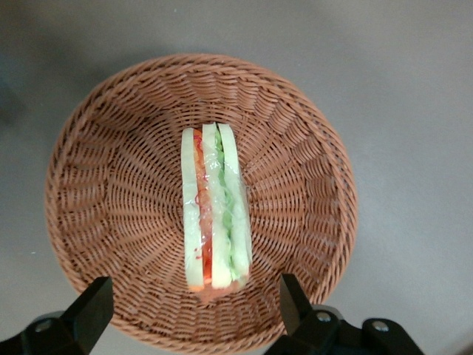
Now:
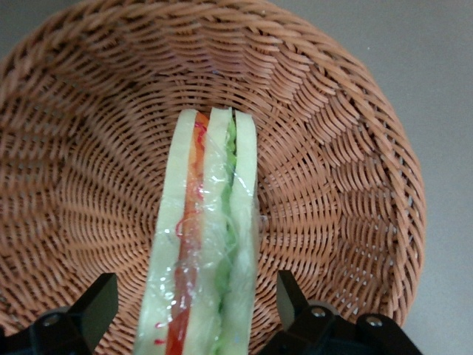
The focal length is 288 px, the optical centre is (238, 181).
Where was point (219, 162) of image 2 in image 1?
[213, 157]
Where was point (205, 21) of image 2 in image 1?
[189, 73]
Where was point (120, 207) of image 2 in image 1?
[151, 205]
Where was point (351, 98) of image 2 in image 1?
[287, 102]
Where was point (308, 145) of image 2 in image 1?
[272, 137]
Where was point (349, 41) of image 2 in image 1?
[284, 63]
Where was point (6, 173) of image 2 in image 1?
[74, 194]
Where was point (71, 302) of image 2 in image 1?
[129, 280]
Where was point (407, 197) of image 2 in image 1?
[337, 156]
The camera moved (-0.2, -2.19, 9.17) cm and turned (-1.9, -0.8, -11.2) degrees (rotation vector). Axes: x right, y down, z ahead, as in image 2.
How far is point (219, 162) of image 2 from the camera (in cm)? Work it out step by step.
Match in image 1: (213, 157)
Lens distortion: small
Corrected for the turn = (213, 157) rotated by (1.9, 0.8, 11.2) degrees = (223, 143)
Parallax in y = 143 − 162 = -19 px
Pixels from centre = 143 − 181 = -38 px
Depth = (focal length × move down − pixels from centre × move ahead) / parallax = (288 × (-2.19) − (-38) × 9.17) / (-19) = (-630.72 − (-348.46)) / (-19) = -282.26 / (-19) = 14.9 cm
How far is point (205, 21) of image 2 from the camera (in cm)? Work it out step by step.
Match in image 1: (189, 73)
Lens distortion: small
Corrected for the turn = (189, 73) rotated by (1.9, 0.8, 11.2) degrees = (216, 55)
Parallax in y = 55 − 21 = 34 px
Pixels from centre = 55 − 181 = -126 px
Depth = (focal length × move down − pixels from centre × move ahead) / parallax = (288 × (-2.19) − (-126) × 9.17) / 34 = (-630.72 − (-1155.42)) / 34 = 524.7 / 34 = 15.4 cm
